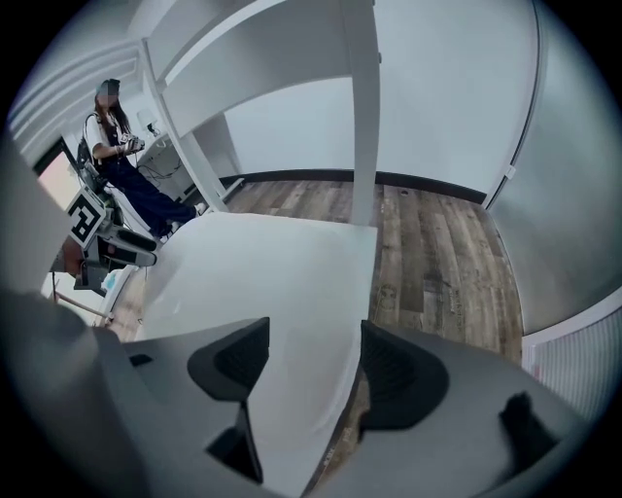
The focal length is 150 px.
The photo places point x=257, y=132 at a depth of 1.01 m.
Behind point x=362, y=246, at a greater camera distance, sits point x=394, y=140, by 0.58 m.
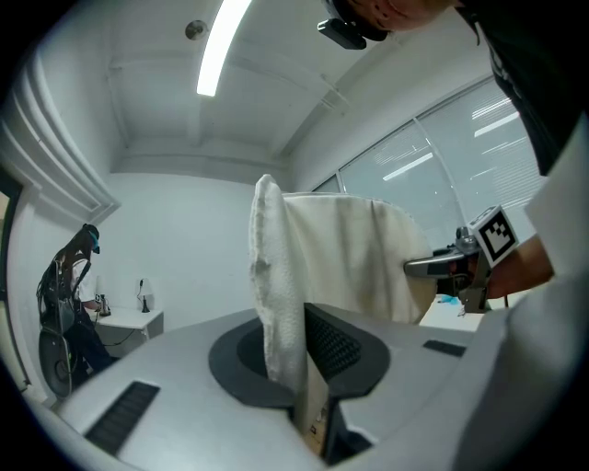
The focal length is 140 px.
The photo places point x=340, y=217 at a depth of 0.18 m.
